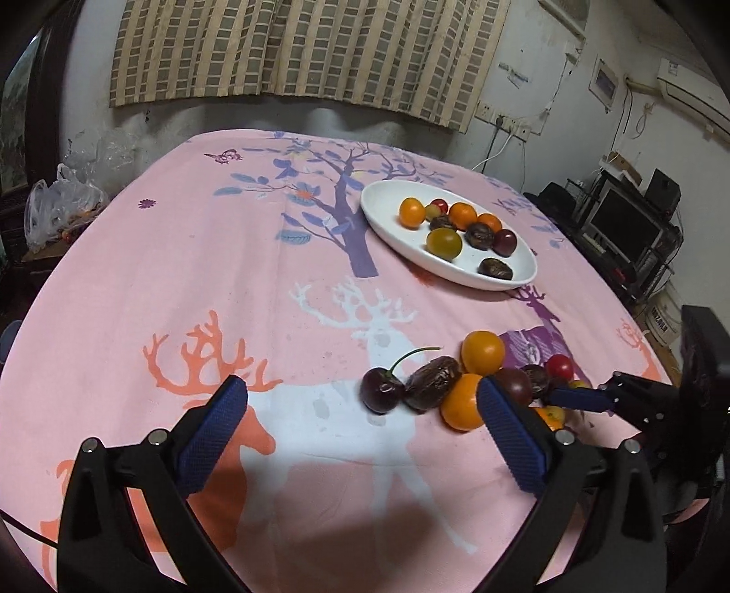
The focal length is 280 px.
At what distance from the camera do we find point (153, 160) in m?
0.81

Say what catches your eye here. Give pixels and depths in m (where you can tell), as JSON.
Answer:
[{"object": "dark stemmed cherry", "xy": [381, 392], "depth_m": 0.163}, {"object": "white oval plate", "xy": [388, 224]}, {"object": "brown date", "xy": [431, 383], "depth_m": 0.162}]

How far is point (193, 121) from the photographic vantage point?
30.01 inches

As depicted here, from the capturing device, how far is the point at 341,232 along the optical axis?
317 millimetres

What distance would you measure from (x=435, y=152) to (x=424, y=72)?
399mm

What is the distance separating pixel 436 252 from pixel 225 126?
39.16 inches

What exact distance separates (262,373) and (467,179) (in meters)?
0.69

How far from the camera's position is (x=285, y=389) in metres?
0.17

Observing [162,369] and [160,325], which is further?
[160,325]

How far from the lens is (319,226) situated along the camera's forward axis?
0.32 meters

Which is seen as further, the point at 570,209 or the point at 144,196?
the point at 570,209

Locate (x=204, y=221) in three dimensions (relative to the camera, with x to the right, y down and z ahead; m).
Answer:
(-0.173, -0.087, 0.266)

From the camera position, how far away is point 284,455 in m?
0.14

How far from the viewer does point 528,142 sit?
1052mm

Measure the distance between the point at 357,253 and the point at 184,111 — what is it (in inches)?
40.49

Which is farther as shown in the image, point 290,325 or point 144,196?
point 144,196

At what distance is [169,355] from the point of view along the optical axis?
0.510ft

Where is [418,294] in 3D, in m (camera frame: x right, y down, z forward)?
(0.054, -0.005, 0.263)
